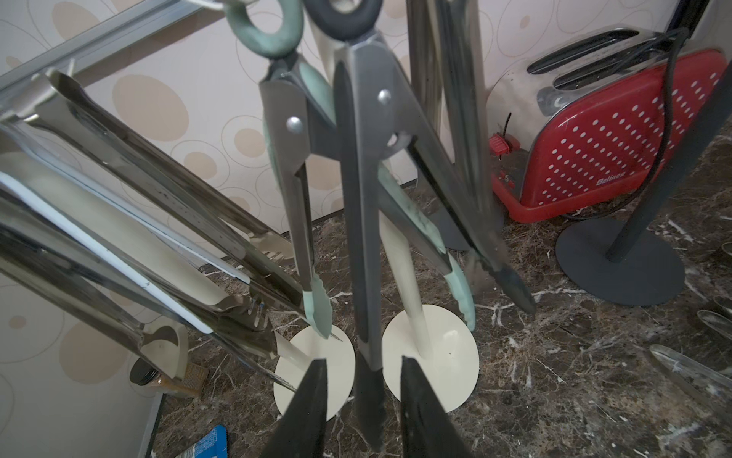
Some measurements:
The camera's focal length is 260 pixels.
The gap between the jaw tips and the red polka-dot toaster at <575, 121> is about 396 mm.
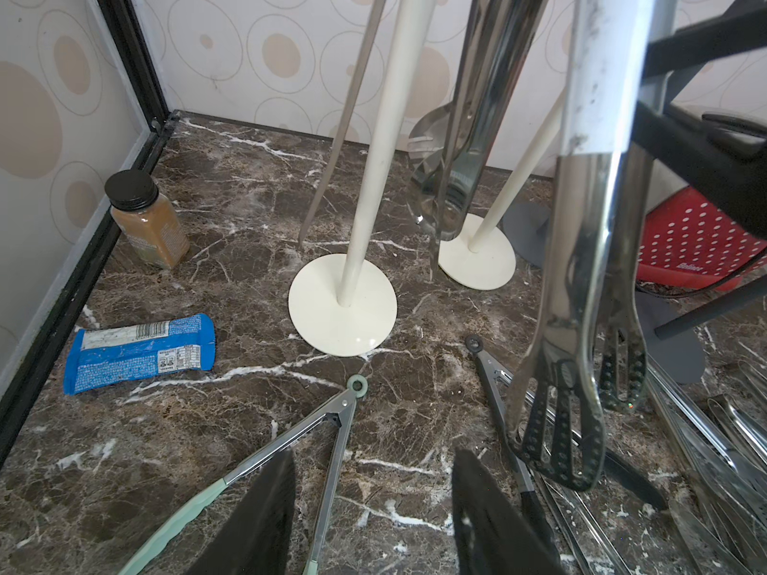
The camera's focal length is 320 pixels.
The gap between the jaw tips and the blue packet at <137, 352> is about 334 mm.
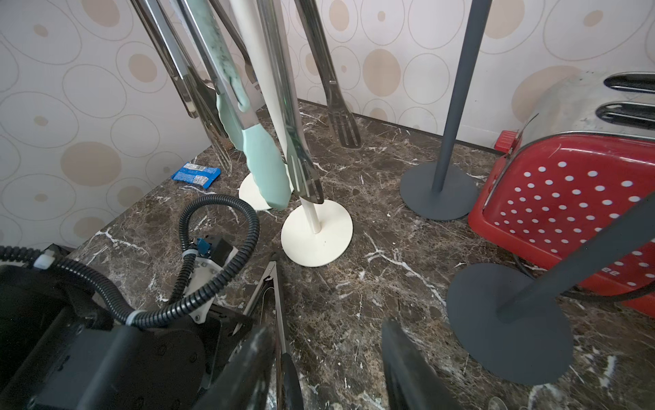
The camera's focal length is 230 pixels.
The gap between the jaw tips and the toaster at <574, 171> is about 302 mm.
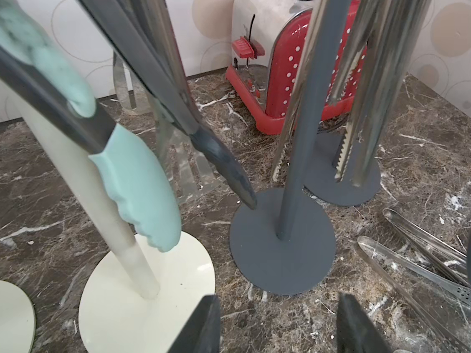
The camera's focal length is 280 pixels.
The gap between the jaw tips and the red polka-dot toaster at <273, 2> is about 383 mm.
